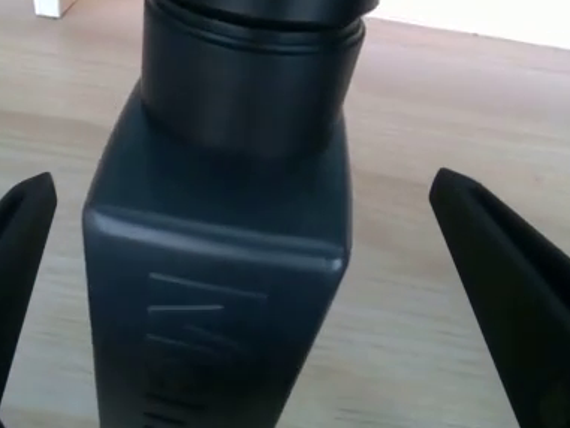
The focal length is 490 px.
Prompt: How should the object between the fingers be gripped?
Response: Center the fingers on its opposite flat sides and close gently until it is held firmly.

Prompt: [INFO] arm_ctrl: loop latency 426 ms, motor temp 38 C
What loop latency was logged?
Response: 426 ms

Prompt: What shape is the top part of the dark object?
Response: Round, like a cylinder.

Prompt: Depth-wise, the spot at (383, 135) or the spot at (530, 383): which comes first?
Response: The spot at (530, 383) is closest.

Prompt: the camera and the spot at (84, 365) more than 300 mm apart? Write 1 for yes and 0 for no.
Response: 0

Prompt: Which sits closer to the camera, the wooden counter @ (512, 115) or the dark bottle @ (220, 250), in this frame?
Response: Closer: the dark bottle

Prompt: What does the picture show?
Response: A dark, boxy object with a round black top stands on a light wood-grain surface between two black gripper fingers.

